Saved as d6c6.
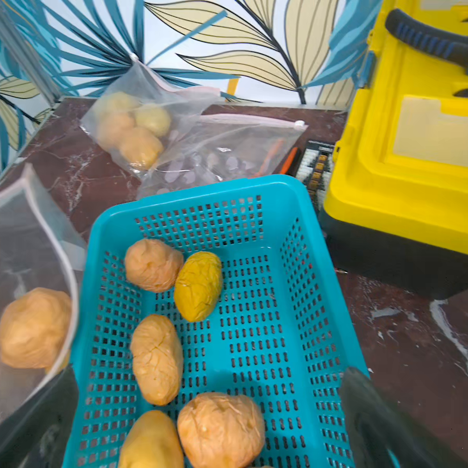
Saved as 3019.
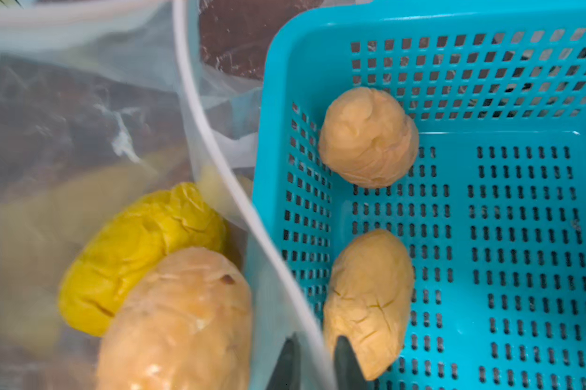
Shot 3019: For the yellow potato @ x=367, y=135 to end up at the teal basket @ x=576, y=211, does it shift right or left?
Right
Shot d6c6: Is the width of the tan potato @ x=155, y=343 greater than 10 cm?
No
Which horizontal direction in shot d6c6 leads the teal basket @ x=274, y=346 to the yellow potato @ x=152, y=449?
Left
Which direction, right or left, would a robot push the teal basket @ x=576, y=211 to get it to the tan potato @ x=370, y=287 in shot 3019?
Left
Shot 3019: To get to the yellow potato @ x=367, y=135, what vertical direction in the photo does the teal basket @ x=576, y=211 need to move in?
Up
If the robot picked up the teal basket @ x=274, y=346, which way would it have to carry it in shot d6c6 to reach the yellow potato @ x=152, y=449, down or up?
Down
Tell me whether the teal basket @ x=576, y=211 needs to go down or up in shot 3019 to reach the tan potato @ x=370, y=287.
Down
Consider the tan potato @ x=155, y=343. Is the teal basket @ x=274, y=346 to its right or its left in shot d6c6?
Right
